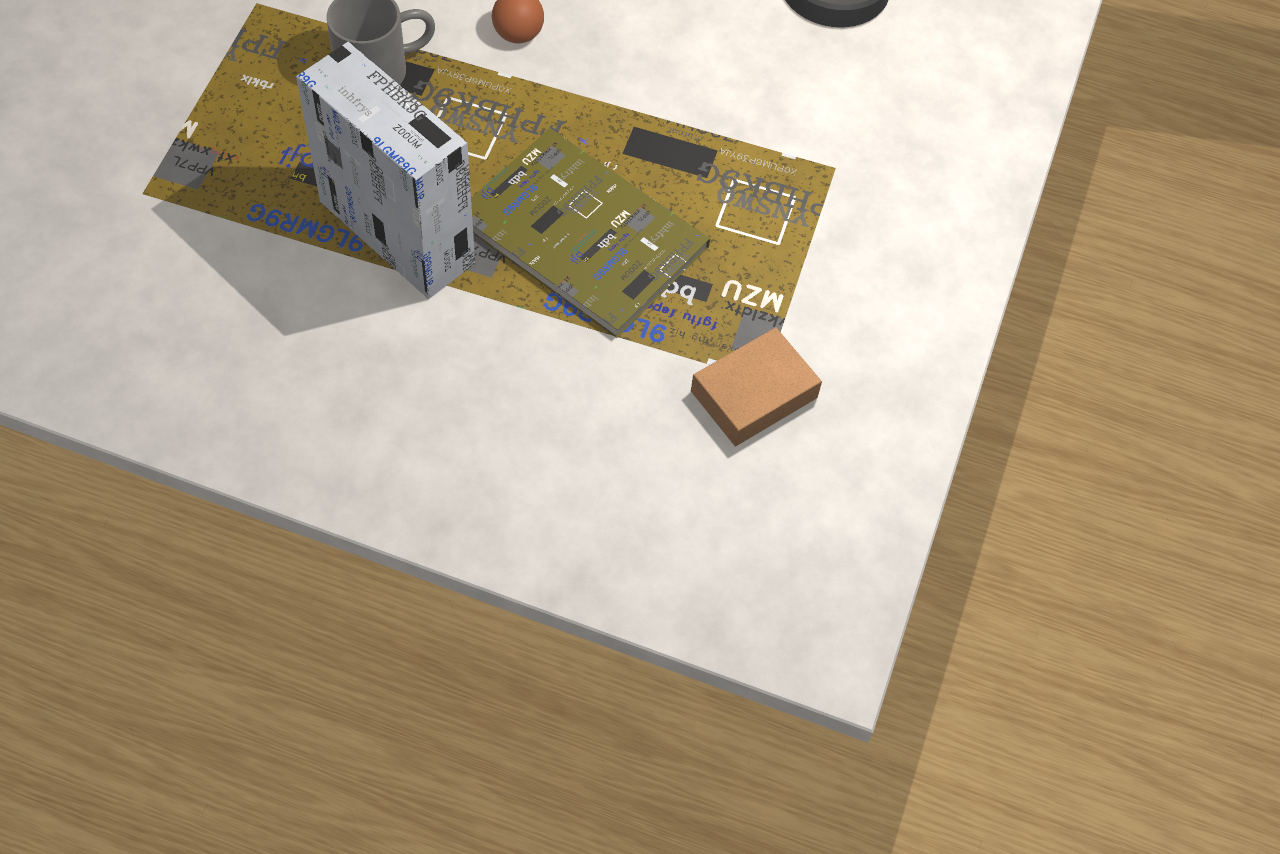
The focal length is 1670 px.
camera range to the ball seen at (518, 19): 1.77 m
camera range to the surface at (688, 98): 1.79 m
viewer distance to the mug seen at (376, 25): 1.78 m
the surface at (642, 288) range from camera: 1.65 m
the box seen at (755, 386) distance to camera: 1.58 m
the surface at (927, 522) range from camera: 1.55 m
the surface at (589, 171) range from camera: 1.72 m
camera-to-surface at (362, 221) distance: 1.65 m
